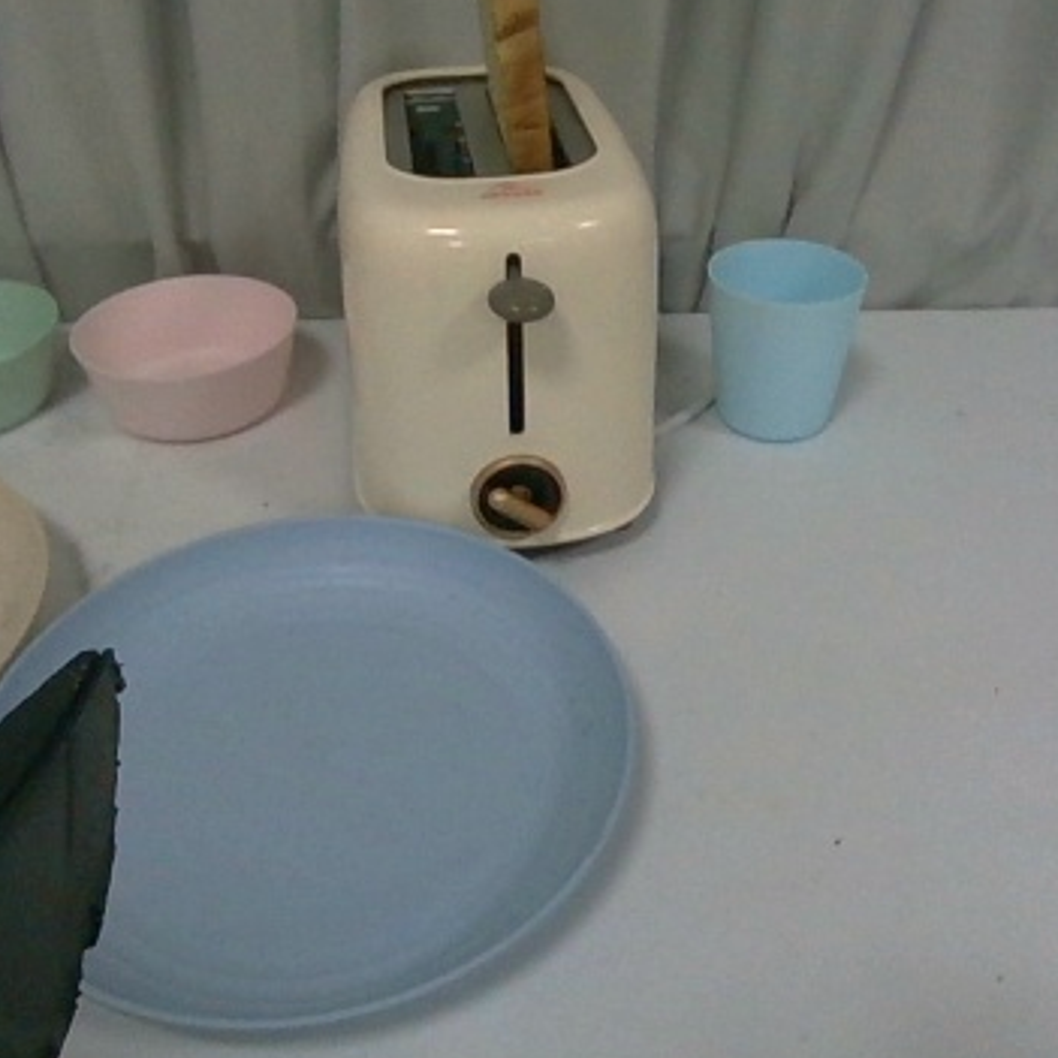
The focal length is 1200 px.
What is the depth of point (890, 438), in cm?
60.3
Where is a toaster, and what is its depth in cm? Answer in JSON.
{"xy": [498, 284], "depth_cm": 44.4}
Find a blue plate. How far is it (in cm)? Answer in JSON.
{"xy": [378, 727], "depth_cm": 43.5}
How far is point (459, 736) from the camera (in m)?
0.43
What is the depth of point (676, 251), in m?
0.69
